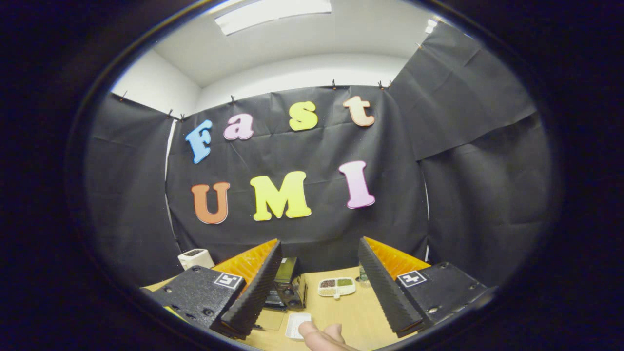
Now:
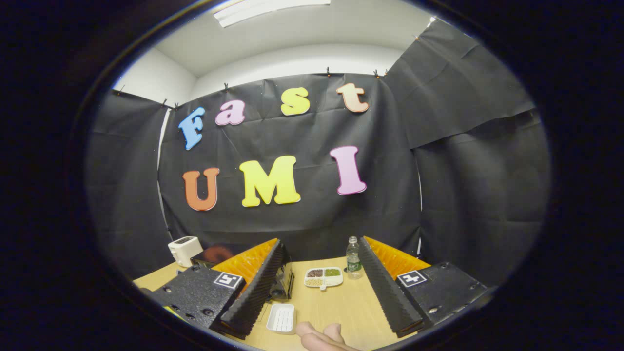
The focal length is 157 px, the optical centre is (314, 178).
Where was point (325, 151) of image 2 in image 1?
[334, 166]
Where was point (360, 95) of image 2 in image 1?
[366, 109]
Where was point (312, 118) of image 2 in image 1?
[320, 133]
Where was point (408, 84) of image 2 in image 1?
[412, 95]
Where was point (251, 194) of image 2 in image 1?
[262, 209]
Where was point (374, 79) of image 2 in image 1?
[379, 90]
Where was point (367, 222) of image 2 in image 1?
[377, 233]
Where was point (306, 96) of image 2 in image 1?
[313, 111]
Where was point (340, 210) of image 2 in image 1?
[350, 223]
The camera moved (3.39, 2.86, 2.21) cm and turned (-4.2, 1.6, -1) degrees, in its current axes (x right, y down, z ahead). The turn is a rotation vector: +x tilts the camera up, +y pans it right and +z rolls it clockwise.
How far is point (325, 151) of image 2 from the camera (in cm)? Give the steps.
Same point in image 1: (334, 166)
Lens distortion: small
Without the rotation = (334, 166) rotated by (4.2, -1.6, 1) degrees = (330, 155)
Shift in x = 330 − 325 = 5 px, too small to triangulate
Depth ≈ 92.5 cm
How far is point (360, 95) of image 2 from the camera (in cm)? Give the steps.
Same point in image 1: (366, 109)
Lens distortion: too large to triangulate
Depth ≈ 96.5 cm
